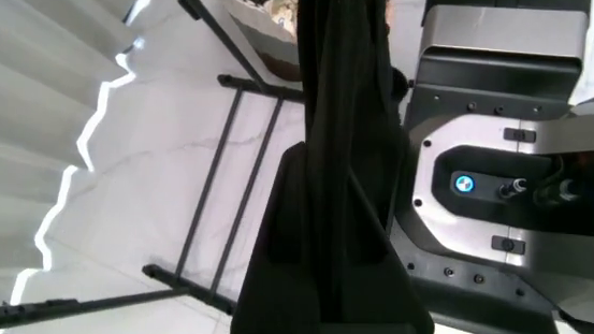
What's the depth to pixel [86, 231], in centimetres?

129.8 cm.

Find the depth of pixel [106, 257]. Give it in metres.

1.247 m.

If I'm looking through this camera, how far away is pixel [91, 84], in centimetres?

136.7 cm.

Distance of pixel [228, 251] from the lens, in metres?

1.126 m.

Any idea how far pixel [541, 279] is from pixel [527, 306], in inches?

1.1 in.

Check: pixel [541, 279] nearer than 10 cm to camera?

Nope.

